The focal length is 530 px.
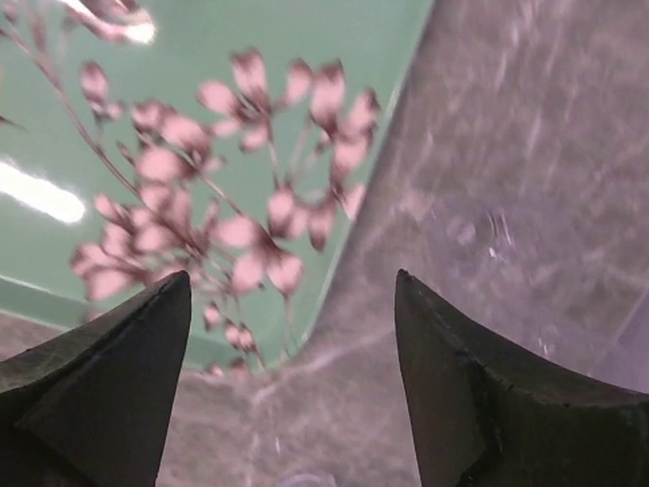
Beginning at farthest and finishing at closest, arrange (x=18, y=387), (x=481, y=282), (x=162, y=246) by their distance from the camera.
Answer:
(x=481, y=282), (x=162, y=246), (x=18, y=387)

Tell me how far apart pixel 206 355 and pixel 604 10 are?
28.8cm

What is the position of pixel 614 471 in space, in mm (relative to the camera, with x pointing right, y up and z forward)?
(26, -20, 48)

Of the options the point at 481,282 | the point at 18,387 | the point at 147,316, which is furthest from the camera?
the point at 481,282

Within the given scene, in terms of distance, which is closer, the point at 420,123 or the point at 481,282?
the point at 420,123

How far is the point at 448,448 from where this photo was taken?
9.0 cm

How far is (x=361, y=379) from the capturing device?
0.321 metres

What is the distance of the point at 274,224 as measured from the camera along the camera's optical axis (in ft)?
0.942

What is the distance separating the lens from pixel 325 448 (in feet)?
1.090

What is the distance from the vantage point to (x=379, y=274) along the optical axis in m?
0.304

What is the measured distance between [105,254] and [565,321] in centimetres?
27.0

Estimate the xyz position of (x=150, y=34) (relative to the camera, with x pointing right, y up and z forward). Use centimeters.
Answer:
(-8.7, 10.5, 25.6)

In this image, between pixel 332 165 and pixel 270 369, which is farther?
pixel 270 369

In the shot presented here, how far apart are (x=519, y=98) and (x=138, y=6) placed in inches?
8.05

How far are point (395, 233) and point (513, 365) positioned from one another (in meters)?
0.217

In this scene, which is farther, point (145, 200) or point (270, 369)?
point (270, 369)

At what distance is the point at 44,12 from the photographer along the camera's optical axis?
0.249 m

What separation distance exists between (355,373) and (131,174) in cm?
17.2

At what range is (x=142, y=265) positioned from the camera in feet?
0.945

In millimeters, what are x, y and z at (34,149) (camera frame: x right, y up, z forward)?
(-151, 49, 266)

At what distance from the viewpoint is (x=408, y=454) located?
33.8cm

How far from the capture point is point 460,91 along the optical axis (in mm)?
281
